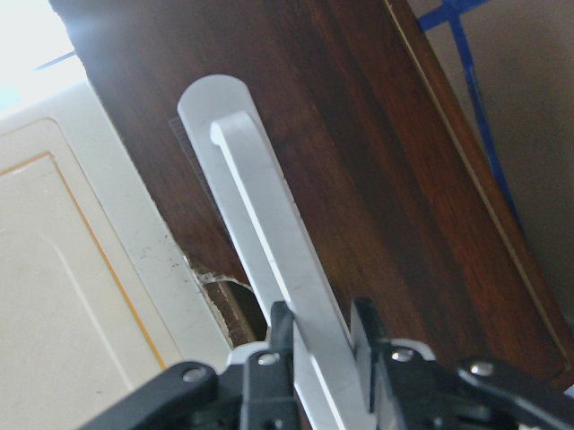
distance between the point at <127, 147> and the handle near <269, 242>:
14.7 cm
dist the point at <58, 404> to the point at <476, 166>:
29.8 cm
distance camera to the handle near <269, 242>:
14.0 cm
